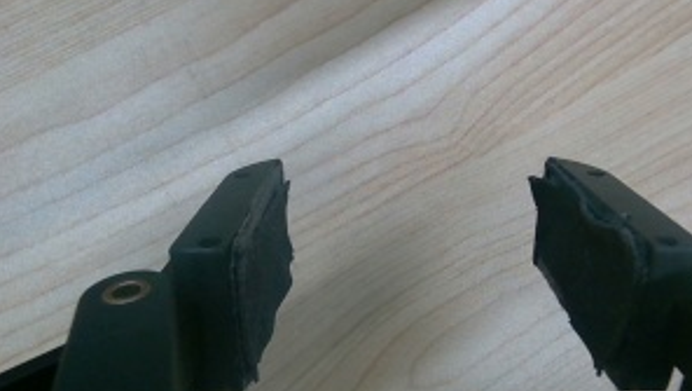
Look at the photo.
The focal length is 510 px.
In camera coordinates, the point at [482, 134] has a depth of 14.9 cm.
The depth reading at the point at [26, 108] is 15.2 cm.
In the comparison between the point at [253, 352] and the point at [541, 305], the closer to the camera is the point at [253, 352].
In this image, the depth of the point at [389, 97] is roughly 15.1 cm.
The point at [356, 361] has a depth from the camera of 13.6 cm.
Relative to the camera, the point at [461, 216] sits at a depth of 14.4 cm.
